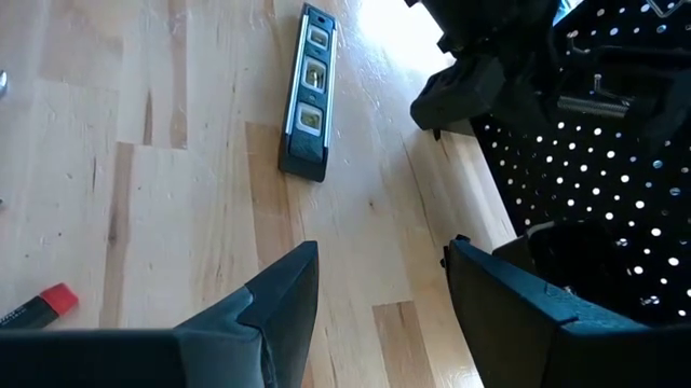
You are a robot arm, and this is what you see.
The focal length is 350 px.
**if the hand moves 9.3 cm straight ahead, does it still fall short of the peg board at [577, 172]
Write 1 for yes and 0 for no.**
1

**Must the end effector translate rightward to align with the peg board? Write 1 for yes and 0 for no.**
1

